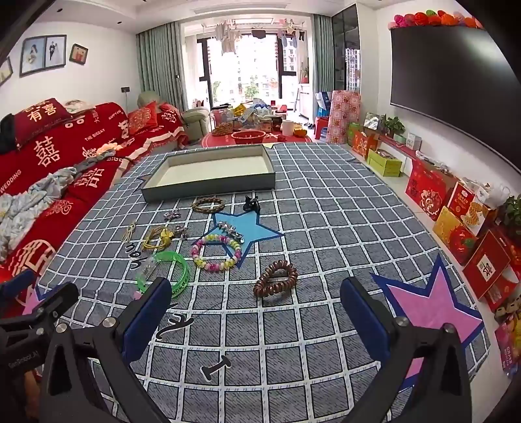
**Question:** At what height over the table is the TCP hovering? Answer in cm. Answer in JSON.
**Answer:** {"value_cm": 8.9}

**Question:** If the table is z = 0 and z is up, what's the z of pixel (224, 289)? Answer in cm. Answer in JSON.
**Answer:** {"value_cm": 0.0}

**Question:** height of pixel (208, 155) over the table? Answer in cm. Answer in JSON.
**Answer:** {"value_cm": 1.8}

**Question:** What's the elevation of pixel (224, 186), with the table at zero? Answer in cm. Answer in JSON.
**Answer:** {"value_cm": 1.6}

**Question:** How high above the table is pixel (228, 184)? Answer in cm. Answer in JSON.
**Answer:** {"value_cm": 1.9}

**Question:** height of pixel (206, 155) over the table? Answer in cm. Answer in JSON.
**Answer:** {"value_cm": 1.9}

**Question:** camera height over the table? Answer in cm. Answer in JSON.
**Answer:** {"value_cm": 19.8}

